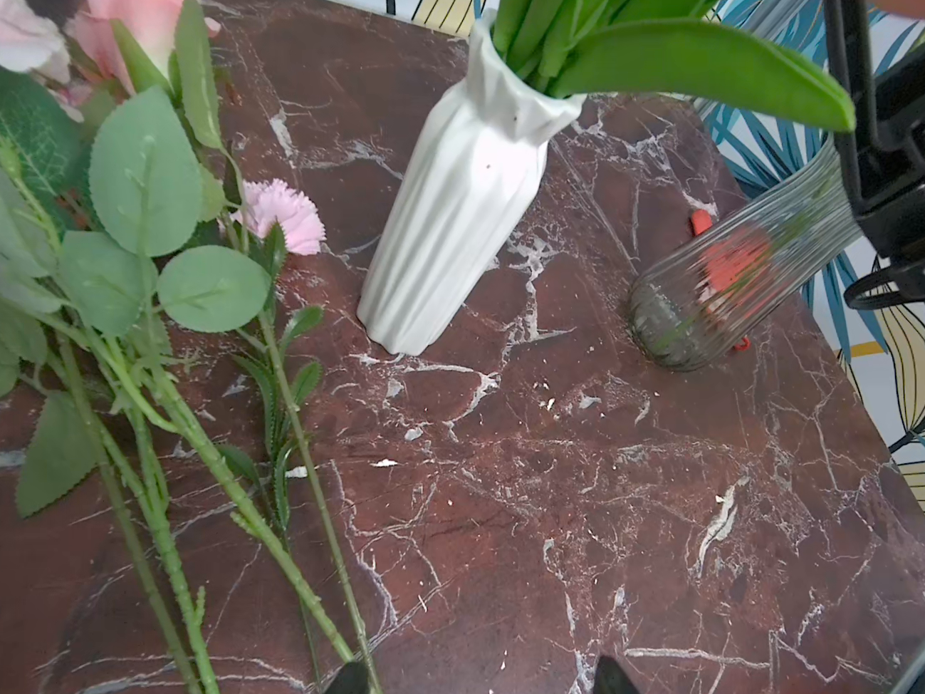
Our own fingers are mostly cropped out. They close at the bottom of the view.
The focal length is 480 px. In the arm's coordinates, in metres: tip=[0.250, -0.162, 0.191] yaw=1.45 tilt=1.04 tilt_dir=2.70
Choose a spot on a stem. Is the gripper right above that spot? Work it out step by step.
Stem: pixel (306, 459)
Where the gripper would land: (306, 679)
Gap right in the image ≈ -0.021 m
Gap up in the image ≈ 0.093 m
Image right, in the arm's axes = (cos(yaw), sin(yaw)) = (cos(1.45), sin(1.45)) = (0.121, 0.993)
Image up, in the arm's axes = (-sin(yaw), cos(yaw)) = (-0.993, 0.121)
Move = gap right × image right + gap up × image up = -0.021 × (0.121, 0.993) + 0.093 × (-0.993, 0.121) = (-0.095, -0.010) m
Target = tip + move = (0.250, -0.162) + (-0.095, -0.010) = (0.155, -0.172) m
Length of the move = √((-0.095)² + (-0.010)²) = 0.096 m
Lined up (within 0.02 m)? 0.096 ≥ 0.02, so no
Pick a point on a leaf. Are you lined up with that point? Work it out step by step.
Leaf: pixel (60, 457)
Where the gripper would land: (306, 679)
Gap right in the image ≈ -0.125 m
Gap up in the image ≈ 0.085 m
Image right, in the arm's axes = (cos(yaw), sin(yaw)) = (cos(1.45), sin(1.45)) = (0.121, 0.993)
Image up, in the arm's axes = (-sin(yaw), cos(yaw)) = (-0.993, 0.121)
Move = gap right × image right + gap up × image up = -0.125 × (0.121, 0.993) + 0.085 × (-0.993, 0.121) = (-0.100, -0.114) m
Target = tip + move = (0.250, -0.162) + (-0.100, -0.114) = (0.150, -0.276) m
Length of the move = √((-0.100)² + (-0.114)²) = 0.152 m
Lined up (within 0.02 m)? 0.152 ≥ 0.02, so no
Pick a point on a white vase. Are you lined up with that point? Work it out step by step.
White vase: pixel (473, 178)
Where the gripper would land: (306, 679)
Gap right in the image ≈ 0.012 m
Gap up in the image ≈ 0.180 m
Image right, in the arm's axes = (cos(yaw), sin(yaw)) = (cos(1.45), sin(1.45)) = (0.121, 0.993)
Image up, in the arm's axes = (-sin(yaw), cos(yaw)) = (-0.993, 0.121)
Move = gap right × image right + gap up × image up = 0.012 × (0.121, 0.993) + 0.180 × (-0.993, 0.121) = (-0.177, 0.034) m
Target = tip + move = (0.250, -0.162) + (-0.177, 0.034) = (0.073, -0.128) m
Length of the move = √((-0.177)² + 0.034²) = 0.180 m
Lined up (within 0.02 m)? 0.180 ≥ 0.02, so no
